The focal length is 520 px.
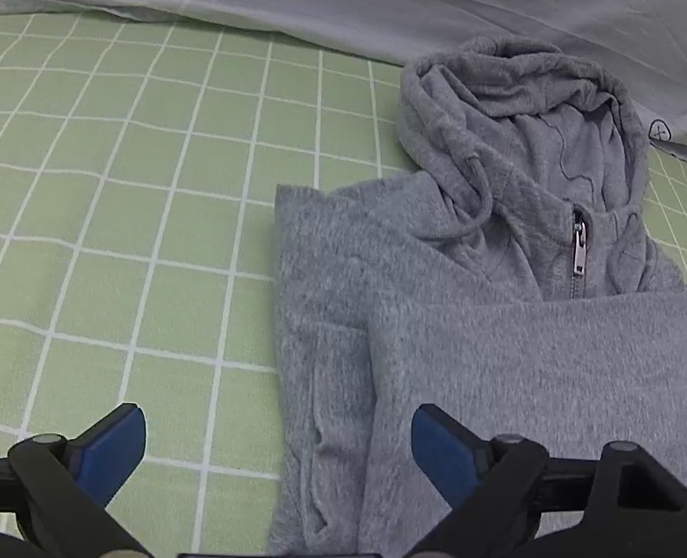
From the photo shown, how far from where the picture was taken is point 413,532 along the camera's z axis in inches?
7.45

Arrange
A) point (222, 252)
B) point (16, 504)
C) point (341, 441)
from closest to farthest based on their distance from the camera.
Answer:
point (16, 504)
point (341, 441)
point (222, 252)

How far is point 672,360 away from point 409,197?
0.641ft

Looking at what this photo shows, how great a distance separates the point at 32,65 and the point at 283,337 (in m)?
0.266

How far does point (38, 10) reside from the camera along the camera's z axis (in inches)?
12.70

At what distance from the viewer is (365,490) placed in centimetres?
19.1

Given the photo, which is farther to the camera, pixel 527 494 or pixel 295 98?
pixel 295 98

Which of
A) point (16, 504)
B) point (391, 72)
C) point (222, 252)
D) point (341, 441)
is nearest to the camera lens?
point (16, 504)

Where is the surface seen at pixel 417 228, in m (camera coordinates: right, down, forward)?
(0.039, -0.026, 0.268)

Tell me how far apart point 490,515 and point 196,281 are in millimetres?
192

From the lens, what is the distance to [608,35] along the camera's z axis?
15.60 inches

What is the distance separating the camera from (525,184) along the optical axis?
0.268 metres

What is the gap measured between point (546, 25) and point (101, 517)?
476 mm

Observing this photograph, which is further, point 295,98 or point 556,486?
point 295,98

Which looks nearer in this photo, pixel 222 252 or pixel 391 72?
pixel 222 252

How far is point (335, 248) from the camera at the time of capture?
22.1 cm

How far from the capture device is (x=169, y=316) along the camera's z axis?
22.4 centimetres

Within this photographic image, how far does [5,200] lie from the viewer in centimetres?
23.0

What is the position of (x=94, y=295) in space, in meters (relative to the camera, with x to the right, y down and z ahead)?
(-0.113, 0.007, 0.218)

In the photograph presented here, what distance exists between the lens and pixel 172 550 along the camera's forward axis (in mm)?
170

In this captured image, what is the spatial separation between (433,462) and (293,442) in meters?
0.087

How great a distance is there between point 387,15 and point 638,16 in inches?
9.33

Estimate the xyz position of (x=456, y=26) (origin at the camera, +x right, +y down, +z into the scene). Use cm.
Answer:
(10.3, -21.5, 40.4)
